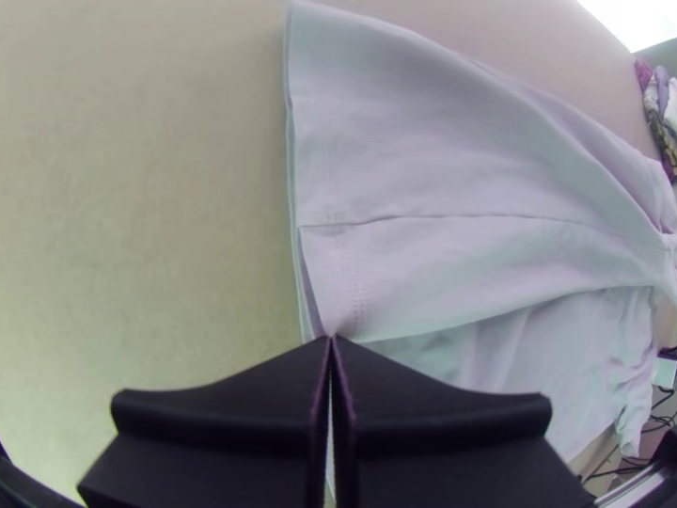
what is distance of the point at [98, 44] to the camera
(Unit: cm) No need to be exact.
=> 12 cm
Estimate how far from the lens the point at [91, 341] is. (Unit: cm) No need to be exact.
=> 12 cm
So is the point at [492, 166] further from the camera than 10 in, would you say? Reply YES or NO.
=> NO
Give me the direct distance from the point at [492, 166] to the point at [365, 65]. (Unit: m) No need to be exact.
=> 0.10 m
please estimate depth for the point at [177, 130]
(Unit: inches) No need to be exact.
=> 6 in
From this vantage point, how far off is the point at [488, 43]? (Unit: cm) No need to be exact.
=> 21 cm
